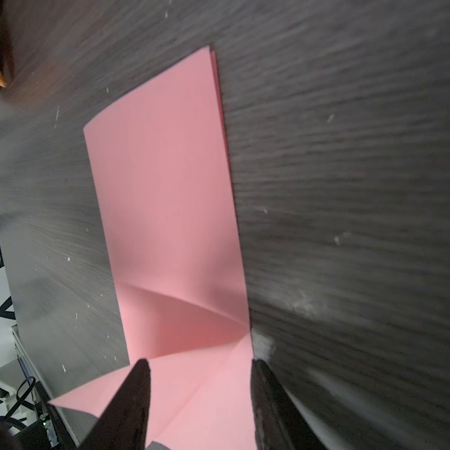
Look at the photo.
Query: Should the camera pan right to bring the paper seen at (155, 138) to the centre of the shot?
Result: no
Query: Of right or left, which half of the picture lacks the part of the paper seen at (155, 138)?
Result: right
